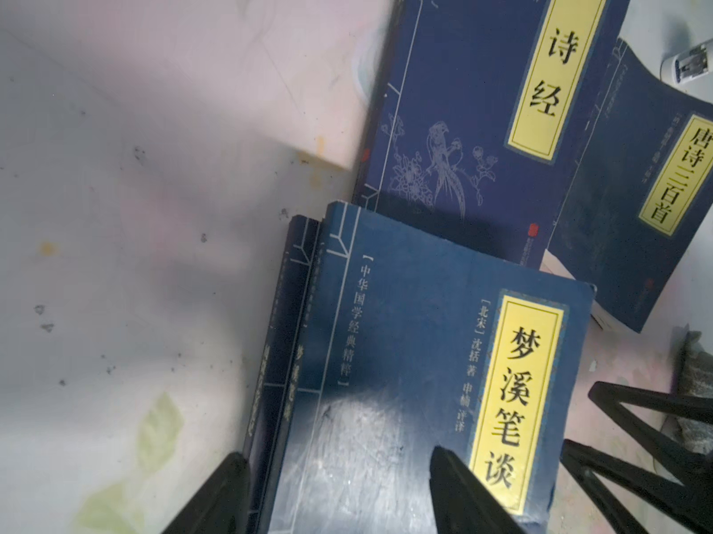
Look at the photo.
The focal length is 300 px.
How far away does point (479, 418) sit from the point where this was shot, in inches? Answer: Approx. 5.1 inches
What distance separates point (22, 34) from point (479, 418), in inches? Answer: Approx. 8.5 inches
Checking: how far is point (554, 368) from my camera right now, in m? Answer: Approx. 0.139 metres
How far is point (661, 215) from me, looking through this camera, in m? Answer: Approx. 0.263 metres
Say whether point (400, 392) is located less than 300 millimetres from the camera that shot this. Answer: Yes
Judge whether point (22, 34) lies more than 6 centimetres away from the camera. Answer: Yes
